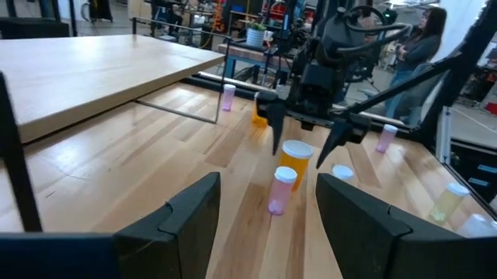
[INFO] Up or down in image to aim the gripper at the pale yellow bottle at pixel [454, 193]: down
[INFO] fingertip plane to the pale yellow bottle at pixel [454, 193] (inches): 8.4
[INFO] the pale yellow bottle at pixel [454, 193] left-right offset from the jaws (inches; use signs: + is left): -11.1
